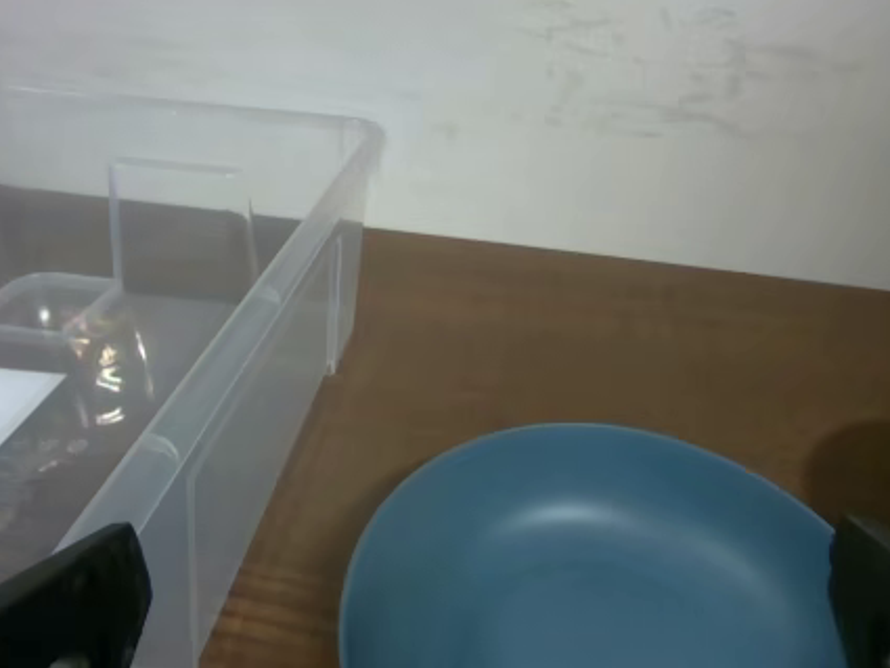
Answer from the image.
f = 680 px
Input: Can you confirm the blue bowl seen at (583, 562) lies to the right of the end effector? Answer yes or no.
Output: yes
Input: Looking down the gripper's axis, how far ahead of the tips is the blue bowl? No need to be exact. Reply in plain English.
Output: Looks like 6 inches.
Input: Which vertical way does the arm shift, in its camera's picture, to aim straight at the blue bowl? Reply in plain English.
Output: I'd say down.
